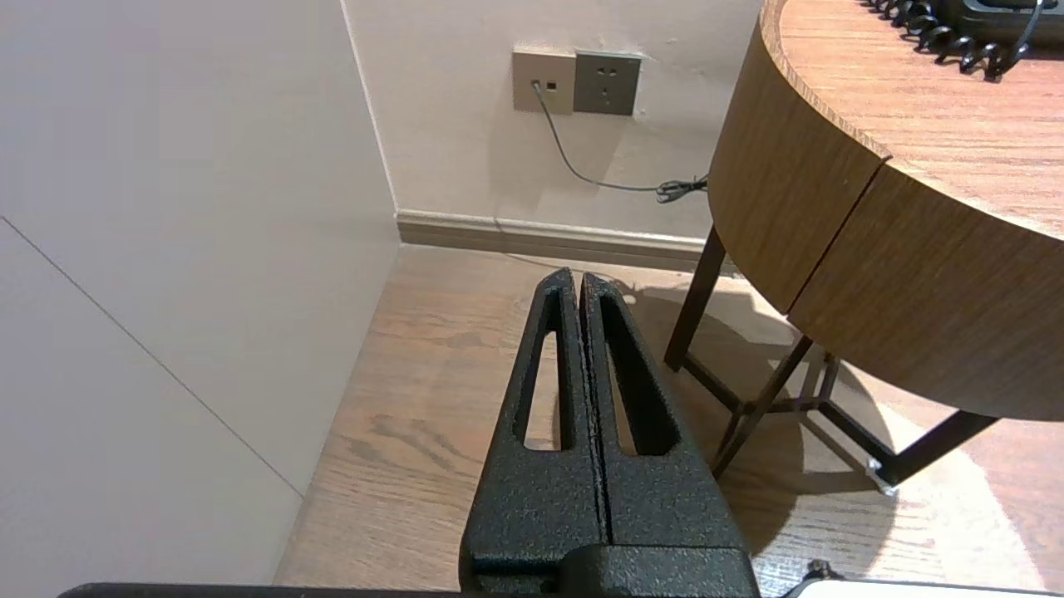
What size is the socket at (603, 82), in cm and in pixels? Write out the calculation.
Physical size ≈ 8.2 cm
Opposite edges: (575, 81), (636, 85)
Size in the image = √((636 - 575)² + (85 - 81)²) = 61 px
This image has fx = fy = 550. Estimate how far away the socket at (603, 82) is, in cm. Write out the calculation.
Depth = focal length · physical size / size in the image = 550 · 8.2 / 61 = 73.9 cm
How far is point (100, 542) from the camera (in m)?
0.419
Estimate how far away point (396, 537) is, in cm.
71.2
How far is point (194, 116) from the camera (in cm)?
46.9
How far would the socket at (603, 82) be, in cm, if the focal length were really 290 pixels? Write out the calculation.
Depth = focal length · physical size / size in the image = 290 · 8.2 / 61 = 39.0 cm
